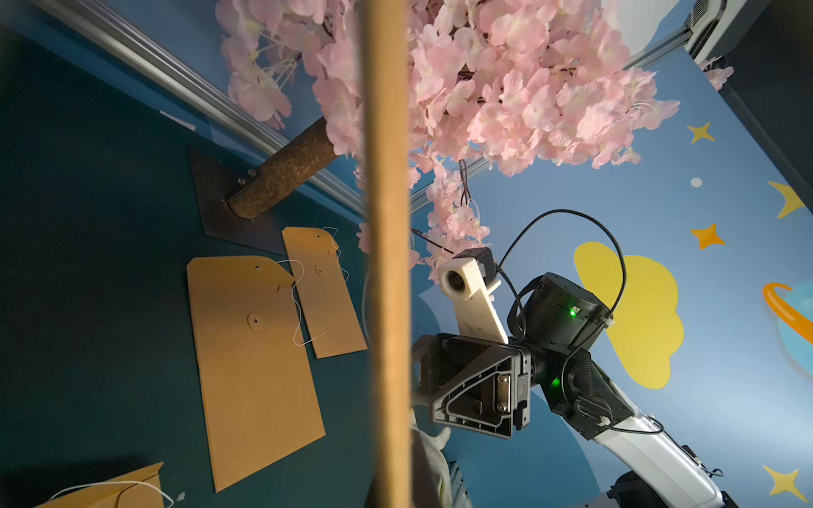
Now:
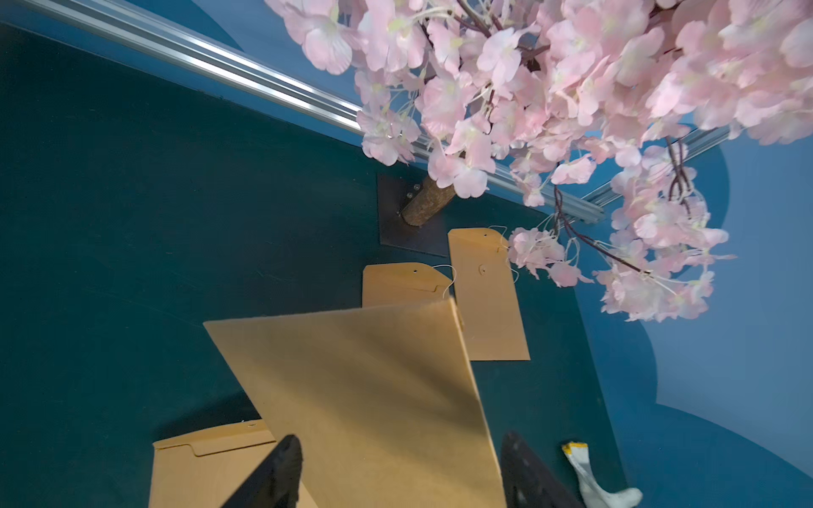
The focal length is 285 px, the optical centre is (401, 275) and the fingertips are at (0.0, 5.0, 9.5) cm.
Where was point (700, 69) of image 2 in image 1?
[492, 114]
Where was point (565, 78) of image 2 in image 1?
[423, 93]
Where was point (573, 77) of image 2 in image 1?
[426, 94]
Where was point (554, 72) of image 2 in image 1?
[418, 84]
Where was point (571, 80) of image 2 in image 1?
[425, 97]
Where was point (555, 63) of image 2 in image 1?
[419, 78]
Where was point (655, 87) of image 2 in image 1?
[471, 119]
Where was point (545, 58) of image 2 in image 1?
[413, 71]
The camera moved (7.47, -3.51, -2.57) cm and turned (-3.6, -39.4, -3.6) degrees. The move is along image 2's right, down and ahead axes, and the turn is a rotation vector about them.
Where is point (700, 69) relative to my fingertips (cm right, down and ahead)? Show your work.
Same point in image 1: (492, 114)
Lens distortion: small
Corrected for the turn = (492, 114) rotated by (3.6, 39.4, 3.6) degrees = (891, -37)
Shift in x = 891 - 700 = 191 px
Pixels from centre = 891 - 401 = 490 px
Depth = (focal length * move right - pixels from centre * move ahead) / shift = (285 * 7.47 - 490 * (-2.57)) / 191 = (2128.95 - (-1259.3)) / 191 = 3388.25 / 191 = 17.7 cm
Right of the camera: about 18.6 cm
Down from the camera: about -12.1 cm
Offset = (right, down, depth) - fingertips = (18.6, -12.1, 17.7) - (0.0, 5.0, 9.5) = (18.6, -17.1, 8.2) cm
Is that point where the fingertips would close? no
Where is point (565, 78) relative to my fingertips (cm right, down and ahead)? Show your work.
Same point in image 1: (423, 93)
Lens distortion: small
Corrected for the turn = (423, 93) rotated by (3.6, 39.4, 3.6) degrees = (706, -8)
Shift in x = 706 - 565 = 141 px
Pixels from centre = 706 - 401 = 305 px
Depth = (focal length * move right - pixels from centre * move ahead) / shift = (285 * 7.47 - 305 * (-2.57)) / 141 = (2128.95 - (-783.85)) / 141 = 2912.8 / 141 = 20.7 cm
Right of the camera: about 12.1 cm
Down from the camera: about -13.6 cm
Offset = (right, down, depth) - fingertips = (12.1, -13.6, 20.7) - (0.0, 5.0, 9.5) = (12.1, -18.6, 11.2) cm
Is that point where the fingertips would close? no
